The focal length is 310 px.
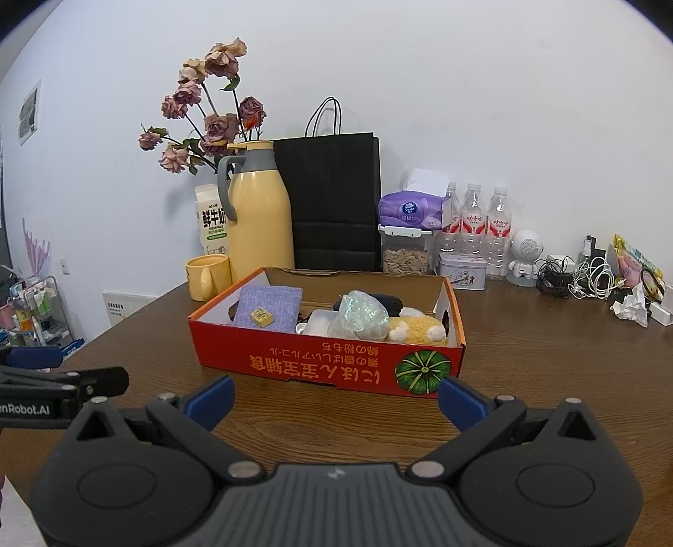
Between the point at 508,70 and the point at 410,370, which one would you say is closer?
the point at 410,370

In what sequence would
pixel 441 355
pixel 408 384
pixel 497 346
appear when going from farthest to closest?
pixel 497 346 > pixel 408 384 > pixel 441 355

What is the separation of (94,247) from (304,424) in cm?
136.3

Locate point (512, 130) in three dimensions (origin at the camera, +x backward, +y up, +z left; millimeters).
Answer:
(-586, 420, -423)

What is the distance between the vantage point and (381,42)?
57.3 centimetres

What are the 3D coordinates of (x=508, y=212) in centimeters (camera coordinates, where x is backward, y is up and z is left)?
(-63.4, 21.3, -40.1)

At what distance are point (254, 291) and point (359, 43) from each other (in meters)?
0.671

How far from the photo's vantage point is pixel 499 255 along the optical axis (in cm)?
67.6

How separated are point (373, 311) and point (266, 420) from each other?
159mm

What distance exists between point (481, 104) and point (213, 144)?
627mm

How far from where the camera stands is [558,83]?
48.9cm

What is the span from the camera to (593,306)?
1.755ft

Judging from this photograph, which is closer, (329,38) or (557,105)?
(557,105)

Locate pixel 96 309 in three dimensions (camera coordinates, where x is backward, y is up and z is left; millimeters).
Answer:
(-1220, -29, 1198)

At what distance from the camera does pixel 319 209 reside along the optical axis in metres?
0.685

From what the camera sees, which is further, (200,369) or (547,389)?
(200,369)

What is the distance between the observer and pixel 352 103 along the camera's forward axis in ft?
2.171

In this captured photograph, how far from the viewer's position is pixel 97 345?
0.439 m

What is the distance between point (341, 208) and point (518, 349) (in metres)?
0.460

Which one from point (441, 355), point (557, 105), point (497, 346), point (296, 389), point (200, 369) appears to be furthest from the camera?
point (557, 105)

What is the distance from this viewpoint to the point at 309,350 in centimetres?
33.3

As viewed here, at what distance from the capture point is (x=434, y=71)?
1.891 ft

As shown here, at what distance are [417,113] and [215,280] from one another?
1.969ft
